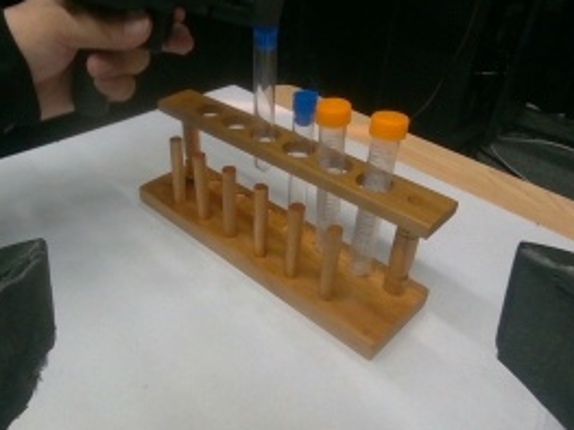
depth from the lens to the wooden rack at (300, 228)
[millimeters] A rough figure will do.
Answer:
304 mm
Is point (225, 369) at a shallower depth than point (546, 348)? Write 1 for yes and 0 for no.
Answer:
0
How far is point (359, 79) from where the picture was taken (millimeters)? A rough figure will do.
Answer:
1643 mm
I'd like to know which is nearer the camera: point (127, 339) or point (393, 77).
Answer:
point (127, 339)
